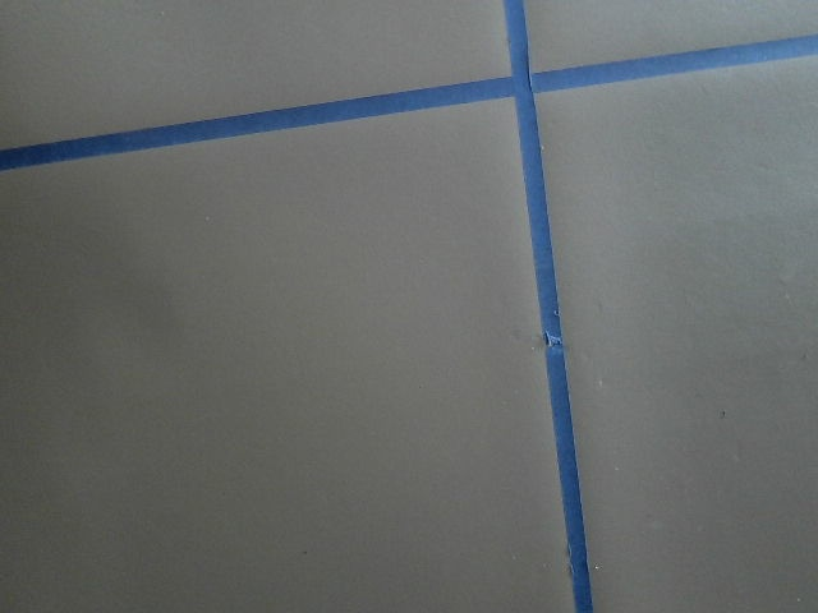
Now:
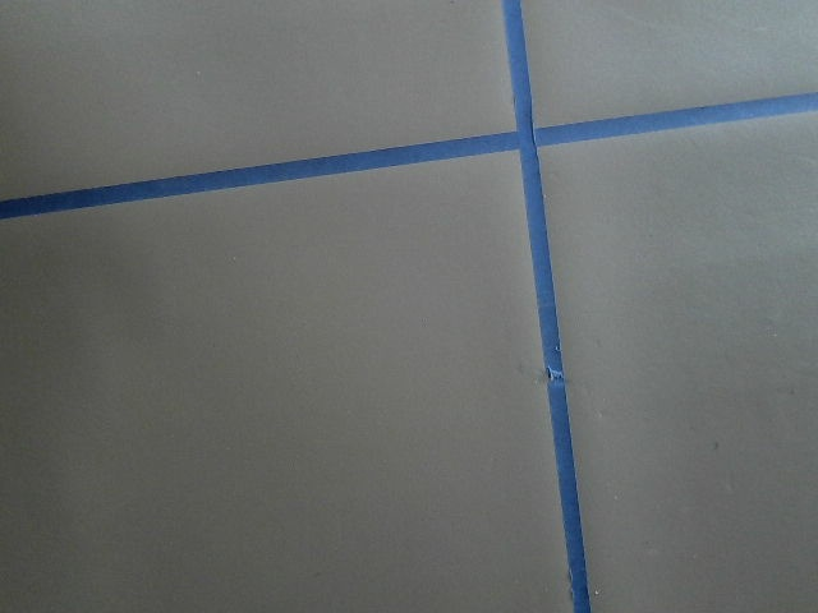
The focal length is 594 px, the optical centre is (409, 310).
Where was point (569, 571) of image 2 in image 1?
[567, 546]
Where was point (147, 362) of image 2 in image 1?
[117, 330]
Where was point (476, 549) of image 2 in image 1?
[469, 524]
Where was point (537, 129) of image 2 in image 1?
[534, 74]
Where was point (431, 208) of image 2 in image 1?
[419, 162]
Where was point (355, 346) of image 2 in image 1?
[340, 312]
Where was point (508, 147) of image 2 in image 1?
[502, 94]
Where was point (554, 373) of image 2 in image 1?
[552, 339]
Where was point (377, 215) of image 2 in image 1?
[361, 169]
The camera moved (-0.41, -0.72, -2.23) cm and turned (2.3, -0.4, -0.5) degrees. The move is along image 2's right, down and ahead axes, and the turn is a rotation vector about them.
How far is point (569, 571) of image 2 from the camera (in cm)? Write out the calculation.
Match in image 1: (567, 546)
Lens distortion: small
With the camera's turn undone = (567, 546) rotated by (-2.3, 0.4, 0.5) degrees = (572, 576)
Parallax in y = 576 − 571 = 5 px, too small to triangulate
Depth ≈ 34.7 cm
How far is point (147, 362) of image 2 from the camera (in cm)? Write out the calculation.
Match in image 1: (117, 330)
Lens distortion: small
With the camera's turn undone = (117, 330) rotated by (-2.3, 0.4, 0.5) degrees = (121, 351)
Parallax in x = 121 − 147 = -26 px
Pixels from centre = 121 − 409 = -288 px
Depth = (focal length × move right − pixels from centre × move ahead) / parallax = (594 × (-0.41) − (-288) × (-2.23)) / (-26) = (-243.54 − 642.24) / (-26) = -885.78 / (-26) = 34.1 cm
